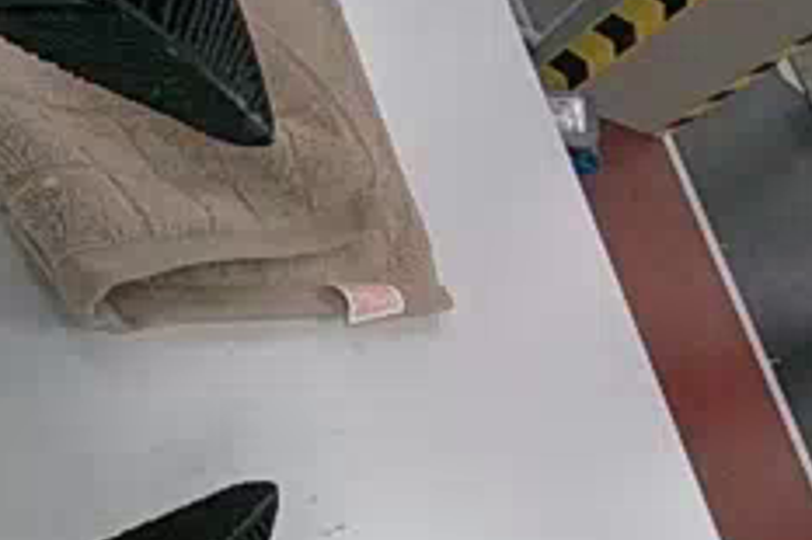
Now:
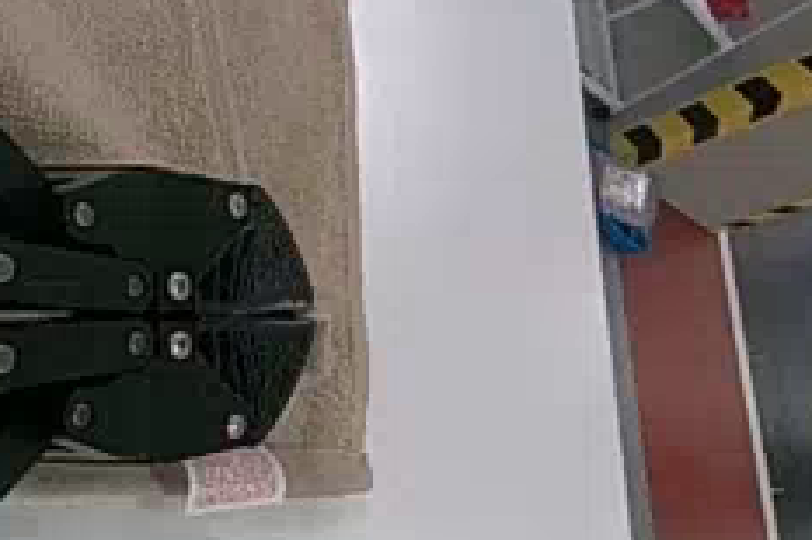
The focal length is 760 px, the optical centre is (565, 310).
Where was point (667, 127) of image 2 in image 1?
[587, 46]
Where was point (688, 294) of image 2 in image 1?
[648, 200]
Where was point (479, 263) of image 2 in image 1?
[478, 164]
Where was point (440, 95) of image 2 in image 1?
[413, 44]
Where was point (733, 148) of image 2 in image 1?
[654, 49]
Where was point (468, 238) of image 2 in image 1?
[465, 148]
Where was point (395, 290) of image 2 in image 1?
[427, 192]
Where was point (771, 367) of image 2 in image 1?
[743, 250]
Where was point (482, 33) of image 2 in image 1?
out of view
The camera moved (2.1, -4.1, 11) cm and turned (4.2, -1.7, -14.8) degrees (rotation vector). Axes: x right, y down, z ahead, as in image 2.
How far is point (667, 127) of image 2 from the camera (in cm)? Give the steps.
Same point in image 1: (587, 46)
Lens distortion: small
Corrected for the turn = (587, 46) rotated by (-4.2, 1.7, 14.8) degrees = (667, 123)
Shift in y = 123 - 127 = -4 px, too small to triangulate
Depth by eye: about 226.8 cm
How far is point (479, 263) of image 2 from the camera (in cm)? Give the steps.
Same point in image 1: (478, 164)
Lens distortion: small
Corrected for the turn = (478, 164) rotated by (-4.2, 1.7, 14.8) degrees = (534, 207)
Shift in y = 207 - 263 = -56 px
Pixels from centre = 207 - 310 = -103 px
Depth = (focal length * move down - pixels from centre * move ahead) / shift = (760 * (-4.1) - (-103) * 11) / (-56) = (-3116 - (-1133)) / (-56) = -1983 / (-56) = 35.4 cm
